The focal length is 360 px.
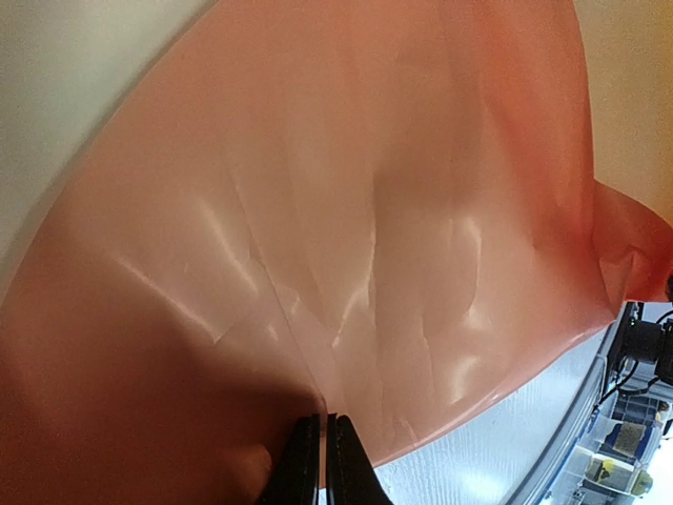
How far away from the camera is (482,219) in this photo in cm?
13.2

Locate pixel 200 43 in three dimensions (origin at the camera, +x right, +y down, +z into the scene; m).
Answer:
(-0.027, -0.043, 0.065)

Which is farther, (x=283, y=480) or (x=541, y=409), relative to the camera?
(x=541, y=409)

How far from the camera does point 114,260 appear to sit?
6.2 centimetres

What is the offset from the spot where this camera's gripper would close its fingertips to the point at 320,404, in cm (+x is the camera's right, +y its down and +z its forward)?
(-0.2, -0.6, 0.2)

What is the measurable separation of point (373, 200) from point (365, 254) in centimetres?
1.5

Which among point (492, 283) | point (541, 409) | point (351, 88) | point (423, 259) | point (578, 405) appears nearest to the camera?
point (351, 88)

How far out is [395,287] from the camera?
0.107 m

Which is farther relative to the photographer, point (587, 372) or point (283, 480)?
point (587, 372)

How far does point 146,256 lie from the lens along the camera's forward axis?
66 millimetres

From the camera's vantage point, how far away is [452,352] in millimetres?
131

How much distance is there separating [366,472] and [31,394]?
2.87 inches

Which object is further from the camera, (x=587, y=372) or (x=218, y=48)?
(x=587, y=372)

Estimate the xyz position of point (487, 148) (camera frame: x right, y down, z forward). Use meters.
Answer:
(0.062, -0.037, 0.125)

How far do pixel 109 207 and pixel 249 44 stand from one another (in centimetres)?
4.7

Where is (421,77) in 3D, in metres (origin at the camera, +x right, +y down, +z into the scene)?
(0.030, -0.054, 0.104)

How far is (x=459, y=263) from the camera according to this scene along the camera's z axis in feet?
0.414

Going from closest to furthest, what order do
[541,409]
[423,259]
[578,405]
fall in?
[423,259] → [541,409] → [578,405]

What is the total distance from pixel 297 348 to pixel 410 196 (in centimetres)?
5.6

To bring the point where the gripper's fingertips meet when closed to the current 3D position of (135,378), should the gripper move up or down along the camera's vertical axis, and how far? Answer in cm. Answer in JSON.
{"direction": "up", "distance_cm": 2.3}

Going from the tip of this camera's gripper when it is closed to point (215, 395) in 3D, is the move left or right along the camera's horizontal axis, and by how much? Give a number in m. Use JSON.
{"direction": "left", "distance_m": 0.027}

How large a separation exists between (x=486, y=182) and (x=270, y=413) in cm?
11.2

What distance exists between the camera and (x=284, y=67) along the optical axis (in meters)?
0.078

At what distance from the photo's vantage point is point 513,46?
0.133m

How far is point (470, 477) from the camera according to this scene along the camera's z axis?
0.567 feet

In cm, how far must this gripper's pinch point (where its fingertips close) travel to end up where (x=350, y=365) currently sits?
1.9

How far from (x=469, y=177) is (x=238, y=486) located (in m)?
0.128
